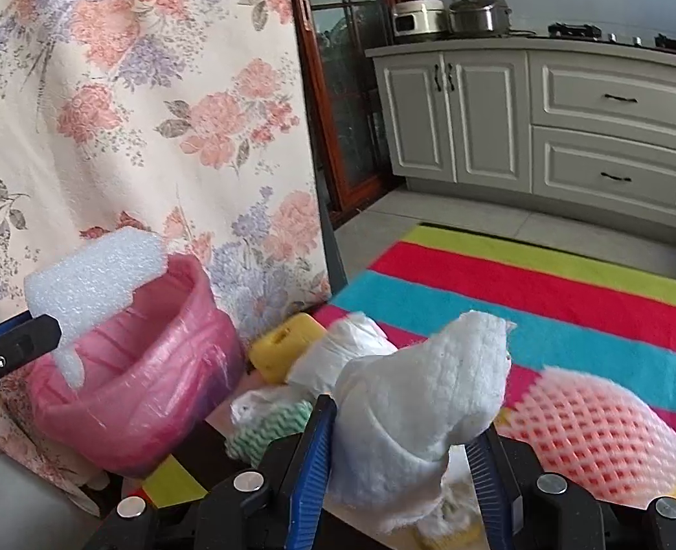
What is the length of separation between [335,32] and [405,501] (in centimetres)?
217.8

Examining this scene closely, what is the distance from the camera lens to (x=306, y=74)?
68.07 inches

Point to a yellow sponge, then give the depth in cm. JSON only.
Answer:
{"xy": [288, 349], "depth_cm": 33.2}

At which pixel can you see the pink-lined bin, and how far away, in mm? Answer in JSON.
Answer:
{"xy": [138, 392], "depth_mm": 287}

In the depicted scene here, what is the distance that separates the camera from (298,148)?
653mm

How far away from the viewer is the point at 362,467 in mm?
99

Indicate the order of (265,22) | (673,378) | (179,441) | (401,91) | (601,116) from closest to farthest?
(673,378)
(179,441)
(265,22)
(601,116)
(401,91)

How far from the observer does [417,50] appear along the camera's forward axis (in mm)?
1574

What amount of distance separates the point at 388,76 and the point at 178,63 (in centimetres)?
152.1

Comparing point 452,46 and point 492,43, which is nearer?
point 492,43

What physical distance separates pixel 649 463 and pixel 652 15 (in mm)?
2027

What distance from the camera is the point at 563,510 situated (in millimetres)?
56

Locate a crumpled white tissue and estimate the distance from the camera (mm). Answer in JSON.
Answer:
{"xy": [424, 392], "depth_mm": 96}

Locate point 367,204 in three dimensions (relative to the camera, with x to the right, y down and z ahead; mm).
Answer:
(152, -379, 2120)

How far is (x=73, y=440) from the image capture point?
28.2cm

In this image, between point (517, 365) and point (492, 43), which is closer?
point (517, 365)

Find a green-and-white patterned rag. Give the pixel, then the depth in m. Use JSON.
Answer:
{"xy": [274, 419], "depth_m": 0.263}

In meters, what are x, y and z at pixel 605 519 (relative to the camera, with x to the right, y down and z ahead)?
(0.052, 0.049, 0.055)

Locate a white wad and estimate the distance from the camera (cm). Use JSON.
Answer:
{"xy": [351, 341], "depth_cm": 27.1}

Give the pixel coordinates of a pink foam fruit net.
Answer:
(597, 433)

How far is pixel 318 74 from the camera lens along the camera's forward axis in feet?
5.70

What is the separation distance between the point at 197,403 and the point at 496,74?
1.61m

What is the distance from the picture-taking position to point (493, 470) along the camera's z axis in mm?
78
